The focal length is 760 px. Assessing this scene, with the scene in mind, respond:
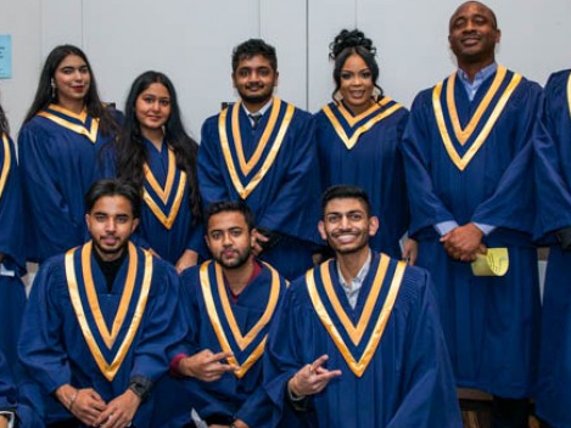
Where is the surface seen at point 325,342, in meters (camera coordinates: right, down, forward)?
(0.15, 0.48, 2.83)

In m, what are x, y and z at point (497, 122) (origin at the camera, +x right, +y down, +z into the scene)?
(0.94, -0.41, 3.44)

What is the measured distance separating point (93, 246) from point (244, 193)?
2.77 ft

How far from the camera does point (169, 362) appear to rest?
3156 mm

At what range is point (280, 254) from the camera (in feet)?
12.6

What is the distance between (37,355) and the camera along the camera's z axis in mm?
3029

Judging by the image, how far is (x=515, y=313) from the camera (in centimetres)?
336

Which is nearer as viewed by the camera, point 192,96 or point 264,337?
point 264,337

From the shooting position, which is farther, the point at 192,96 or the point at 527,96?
the point at 192,96

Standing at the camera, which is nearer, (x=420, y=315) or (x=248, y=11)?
(x=420, y=315)

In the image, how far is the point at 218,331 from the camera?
131 inches

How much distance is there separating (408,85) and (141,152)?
190 cm

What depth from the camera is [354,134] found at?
12.7 ft

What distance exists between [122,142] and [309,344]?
152 cm

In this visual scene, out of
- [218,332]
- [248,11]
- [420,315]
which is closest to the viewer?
[420,315]

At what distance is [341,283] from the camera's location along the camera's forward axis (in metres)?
2.88

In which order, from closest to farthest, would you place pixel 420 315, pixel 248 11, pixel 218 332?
pixel 420 315 → pixel 218 332 → pixel 248 11

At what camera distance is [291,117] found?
12.7ft

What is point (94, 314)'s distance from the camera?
10.2 feet

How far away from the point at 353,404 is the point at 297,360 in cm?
27

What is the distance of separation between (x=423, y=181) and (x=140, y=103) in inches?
56.5

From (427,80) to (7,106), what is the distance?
9.32 feet

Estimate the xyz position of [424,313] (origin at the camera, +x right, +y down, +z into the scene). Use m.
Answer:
(0.50, 0.36, 2.80)
